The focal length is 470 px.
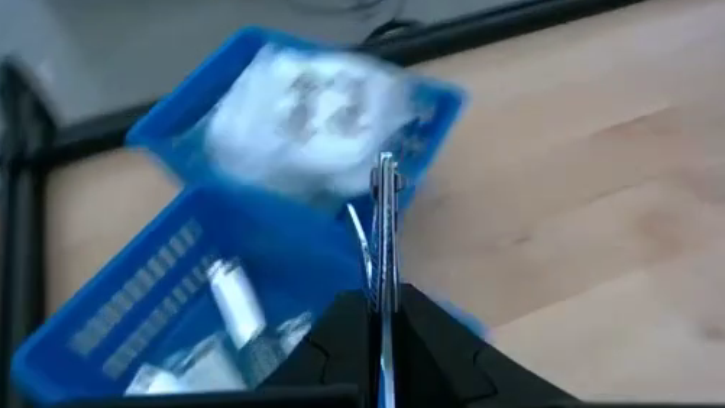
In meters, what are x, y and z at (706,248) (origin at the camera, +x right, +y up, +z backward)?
(0.194, -0.025, -0.272)

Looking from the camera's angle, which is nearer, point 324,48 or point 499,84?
point 324,48

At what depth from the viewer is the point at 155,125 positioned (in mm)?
263

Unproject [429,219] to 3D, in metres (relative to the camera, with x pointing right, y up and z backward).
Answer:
(0.039, -0.009, -0.285)

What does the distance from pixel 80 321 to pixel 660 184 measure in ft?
1.085

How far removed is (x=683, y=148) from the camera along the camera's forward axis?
31.9 centimetres

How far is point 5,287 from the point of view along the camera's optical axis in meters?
0.234

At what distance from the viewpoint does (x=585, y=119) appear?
0.335 m

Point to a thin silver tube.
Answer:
(381, 229)

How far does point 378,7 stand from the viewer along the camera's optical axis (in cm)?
192.9

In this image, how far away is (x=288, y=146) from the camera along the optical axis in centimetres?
22.9

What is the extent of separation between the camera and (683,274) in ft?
0.862

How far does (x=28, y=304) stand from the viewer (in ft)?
0.757

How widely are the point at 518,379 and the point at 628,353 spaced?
0.211m

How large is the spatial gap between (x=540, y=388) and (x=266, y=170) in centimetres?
18.0

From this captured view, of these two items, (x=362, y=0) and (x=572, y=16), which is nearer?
(x=572, y=16)

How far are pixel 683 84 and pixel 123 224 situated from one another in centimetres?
40.5
